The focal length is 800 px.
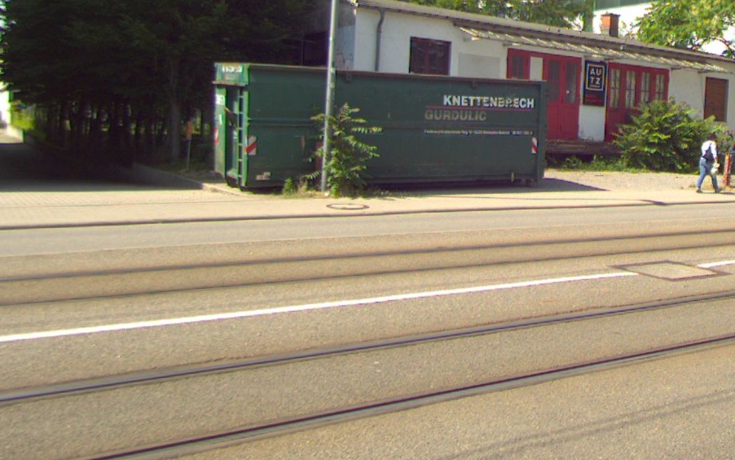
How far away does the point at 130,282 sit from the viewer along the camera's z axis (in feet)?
23.3

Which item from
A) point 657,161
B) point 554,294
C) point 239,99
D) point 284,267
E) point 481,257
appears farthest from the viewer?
point 657,161

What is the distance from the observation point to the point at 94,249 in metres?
8.47

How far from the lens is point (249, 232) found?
422 inches

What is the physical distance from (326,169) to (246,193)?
1.60 metres

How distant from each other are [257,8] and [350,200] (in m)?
8.75

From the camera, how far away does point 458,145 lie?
1796 cm

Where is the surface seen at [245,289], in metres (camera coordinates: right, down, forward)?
(-0.93, 0.44, 6.79)

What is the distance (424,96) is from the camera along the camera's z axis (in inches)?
685

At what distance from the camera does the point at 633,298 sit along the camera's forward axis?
20.8 ft

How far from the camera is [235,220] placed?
40.1 feet

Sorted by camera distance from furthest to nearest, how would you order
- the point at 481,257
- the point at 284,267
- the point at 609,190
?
the point at 609,190 > the point at 481,257 > the point at 284,267

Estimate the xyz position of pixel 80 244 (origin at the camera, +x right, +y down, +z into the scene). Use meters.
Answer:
(-3.10, 0.12, 9.83)

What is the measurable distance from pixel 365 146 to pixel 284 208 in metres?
3.95

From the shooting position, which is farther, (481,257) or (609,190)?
(609,190)

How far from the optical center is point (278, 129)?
641 inches

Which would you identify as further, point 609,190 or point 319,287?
point 609,190

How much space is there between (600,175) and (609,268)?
47.2 feet

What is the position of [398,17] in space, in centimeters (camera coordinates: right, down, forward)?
(86, -578, 2269)

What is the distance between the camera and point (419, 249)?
8.86 metres

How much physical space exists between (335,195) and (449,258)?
7.44 meters

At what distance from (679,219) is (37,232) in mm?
8699

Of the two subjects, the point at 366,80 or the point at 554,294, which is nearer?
the point at 554,294
